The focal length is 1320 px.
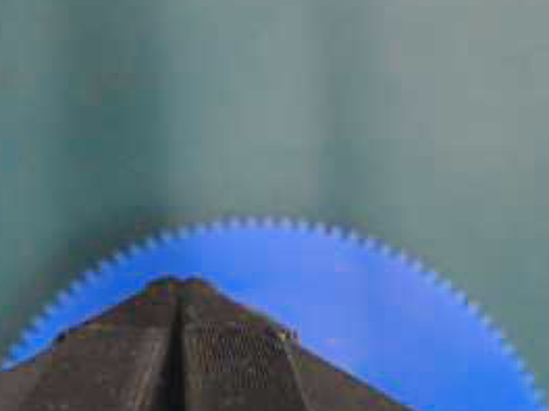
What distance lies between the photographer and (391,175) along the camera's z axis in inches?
14.06

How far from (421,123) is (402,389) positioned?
0.256 feet

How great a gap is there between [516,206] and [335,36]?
0.233ft

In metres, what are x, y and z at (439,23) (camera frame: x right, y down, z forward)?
(0.047, -0.052, 0.383)

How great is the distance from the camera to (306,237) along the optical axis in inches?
13.52

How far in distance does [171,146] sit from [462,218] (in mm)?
79

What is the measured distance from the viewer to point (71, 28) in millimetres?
371

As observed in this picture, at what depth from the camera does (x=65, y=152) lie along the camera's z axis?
1.151ft

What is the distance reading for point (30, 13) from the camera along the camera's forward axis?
14.70 inches

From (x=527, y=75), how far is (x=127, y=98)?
11.2 centimetres

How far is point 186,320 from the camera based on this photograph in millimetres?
144

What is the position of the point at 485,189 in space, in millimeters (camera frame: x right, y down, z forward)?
(56, -4, 356)

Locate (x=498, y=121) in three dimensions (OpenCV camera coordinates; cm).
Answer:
(6.1, -2.3, 36.8)

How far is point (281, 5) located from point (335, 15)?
1.6 centimetres

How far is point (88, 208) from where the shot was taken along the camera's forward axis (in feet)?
1.128

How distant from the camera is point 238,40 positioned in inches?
14.69

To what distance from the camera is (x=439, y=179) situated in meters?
0.357
